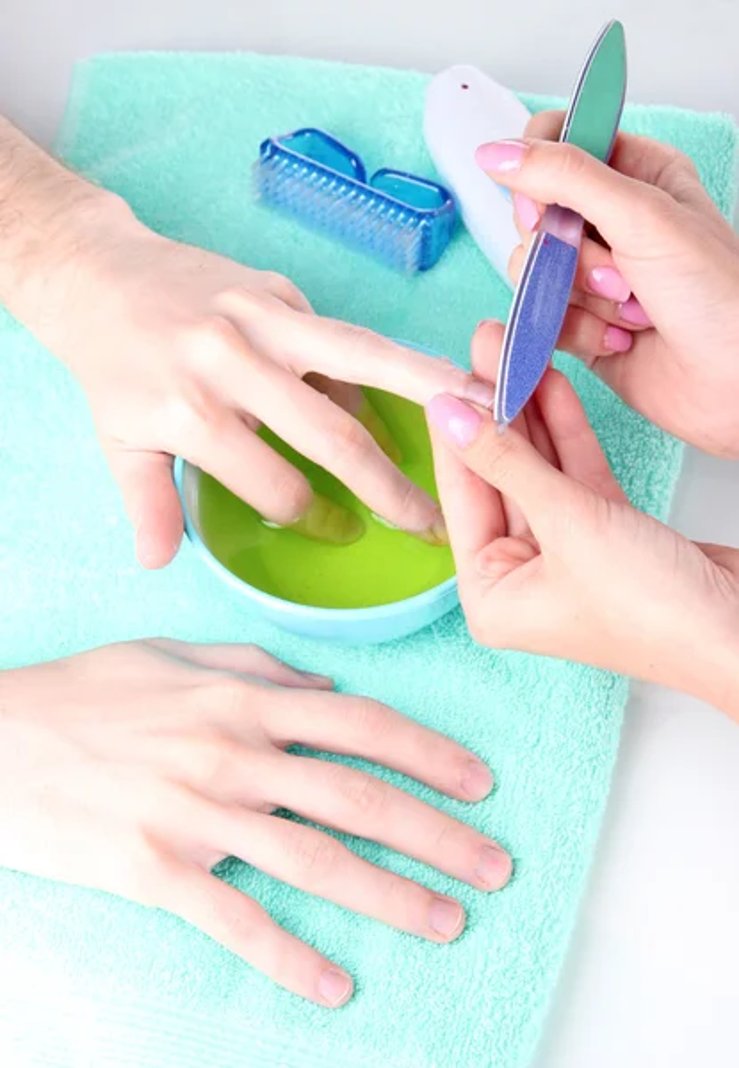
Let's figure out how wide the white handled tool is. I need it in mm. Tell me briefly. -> The white handled tool measures 44 mm across.
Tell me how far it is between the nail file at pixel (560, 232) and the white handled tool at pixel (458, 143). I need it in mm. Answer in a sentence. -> The distance of the nail file at pixel (560, 232) from the white handled tool at pixel (458, 143) is about 168 mm.
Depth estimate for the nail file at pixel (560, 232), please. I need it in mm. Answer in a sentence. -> The nail file at pixel (560, 232) appears at a camera distance of 765 mm.
